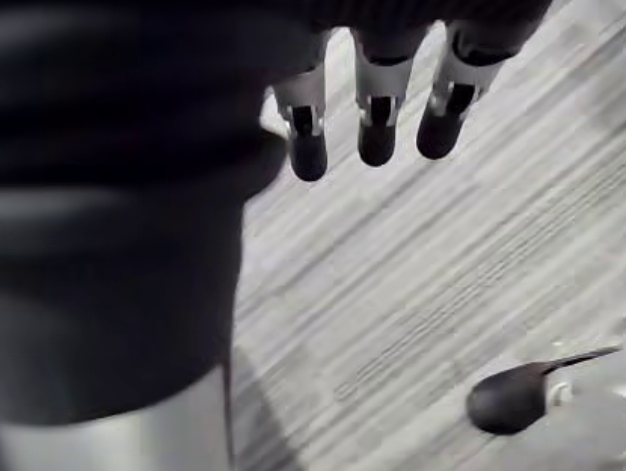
Question: Any idea how far point column 495, row 320 is from point column 528, row 133 (mm)? Just the number.
Answer: 259

Question: Looking from the camera, how much further away is point column 456, row 156 than point column 73, row 452 (mm)? Just the number.
Answer: 592

Question: Estimate the distance between the camera and point column 528, row 133. Use mm. Just the number.
Answer: 622

Question: What's the as-the-crow-flies distance from point column 234, row 378 to point column 73, row 452 (mm)? Just the number.
Answer: 676

Question: Report the depth value at point column 94, row 62. Use mm. Just the number.
Answer: 48

Question: which of point column 222, row 201 and point column 234, row 378 does the camera see from farther away
Answer: point column 234, row 378

